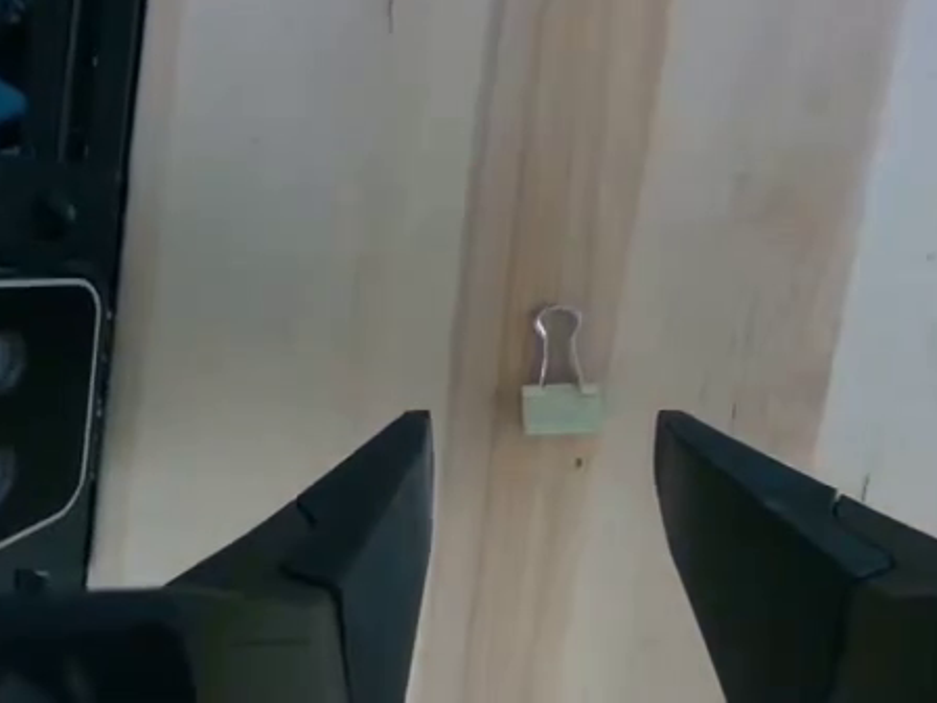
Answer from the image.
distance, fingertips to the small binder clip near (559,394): 1.1 inches
